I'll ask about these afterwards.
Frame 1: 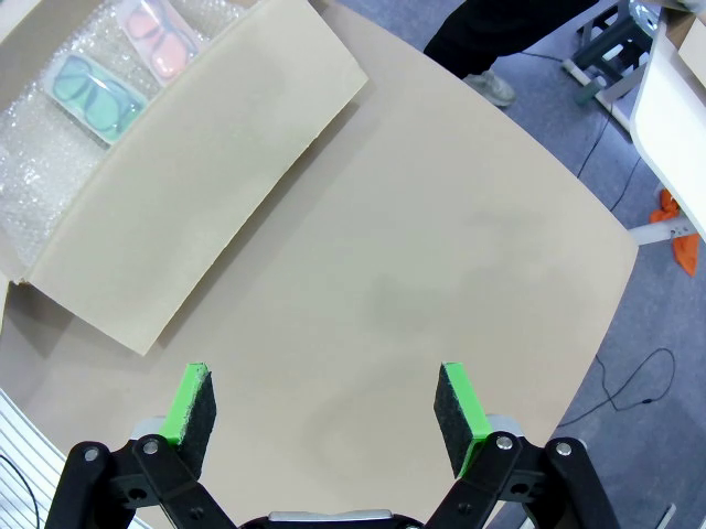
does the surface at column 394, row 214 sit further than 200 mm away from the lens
Yep
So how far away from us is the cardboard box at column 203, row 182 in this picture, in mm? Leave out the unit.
303
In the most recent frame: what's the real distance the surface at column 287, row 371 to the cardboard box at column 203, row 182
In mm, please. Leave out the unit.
183
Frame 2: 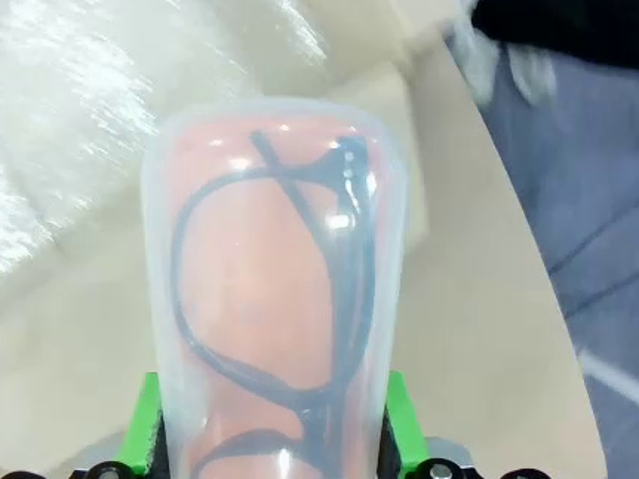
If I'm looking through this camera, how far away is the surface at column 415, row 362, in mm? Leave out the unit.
406
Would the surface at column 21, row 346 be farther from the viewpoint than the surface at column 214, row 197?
Yep
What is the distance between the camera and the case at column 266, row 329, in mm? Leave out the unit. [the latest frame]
119
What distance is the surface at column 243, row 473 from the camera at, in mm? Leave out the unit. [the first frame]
341
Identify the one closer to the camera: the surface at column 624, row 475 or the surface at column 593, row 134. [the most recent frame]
surface at column 593, row 134
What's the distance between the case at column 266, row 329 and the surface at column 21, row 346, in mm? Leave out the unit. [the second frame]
191
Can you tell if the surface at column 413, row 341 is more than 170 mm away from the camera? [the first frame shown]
Yep
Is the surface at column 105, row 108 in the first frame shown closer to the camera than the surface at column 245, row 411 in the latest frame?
Nope
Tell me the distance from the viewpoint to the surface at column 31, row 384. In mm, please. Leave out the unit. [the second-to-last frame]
315
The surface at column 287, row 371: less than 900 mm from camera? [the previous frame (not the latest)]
Yep
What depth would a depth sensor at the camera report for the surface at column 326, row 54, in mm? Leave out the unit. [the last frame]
337
